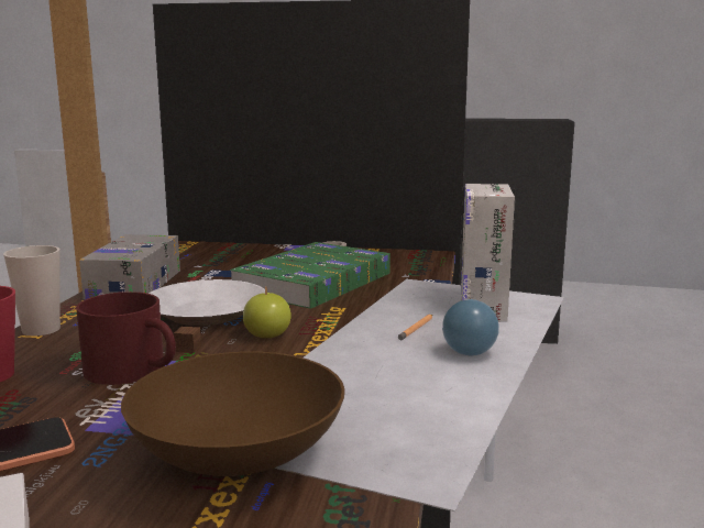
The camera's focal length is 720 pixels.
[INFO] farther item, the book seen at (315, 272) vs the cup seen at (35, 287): the book
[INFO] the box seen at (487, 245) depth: 95.4 cm
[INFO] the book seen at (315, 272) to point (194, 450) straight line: 56.8 cm
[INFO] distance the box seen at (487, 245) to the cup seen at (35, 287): 58.3 cm
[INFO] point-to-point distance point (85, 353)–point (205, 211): 67.6 cm
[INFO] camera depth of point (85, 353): 78.8 cm
